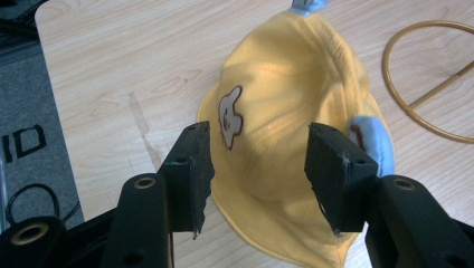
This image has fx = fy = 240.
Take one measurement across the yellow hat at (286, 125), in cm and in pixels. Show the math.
Real span ≈ 18.9 cm
Opposite edges: (260, 249), (311, 14)
Span in pixels = √((311 − 260)² + (249 − 14)²) = 240 px
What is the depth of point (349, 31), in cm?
30.1
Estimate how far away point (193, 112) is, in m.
0.27
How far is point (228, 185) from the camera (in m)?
0.23
